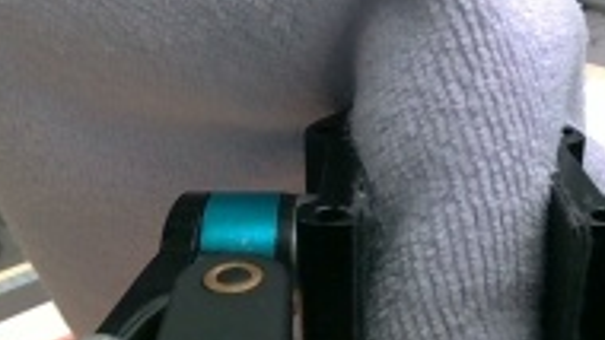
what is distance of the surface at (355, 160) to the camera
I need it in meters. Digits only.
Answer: 0.09
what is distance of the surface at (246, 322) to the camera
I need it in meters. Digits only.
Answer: 0.07
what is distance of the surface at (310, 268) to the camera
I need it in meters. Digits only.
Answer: 0.08
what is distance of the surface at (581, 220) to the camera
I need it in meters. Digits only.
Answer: 0.07
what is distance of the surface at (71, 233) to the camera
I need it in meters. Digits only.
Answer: 0.13
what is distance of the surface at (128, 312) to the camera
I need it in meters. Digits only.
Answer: 0.07
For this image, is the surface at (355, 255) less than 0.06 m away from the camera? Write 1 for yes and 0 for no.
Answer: 0
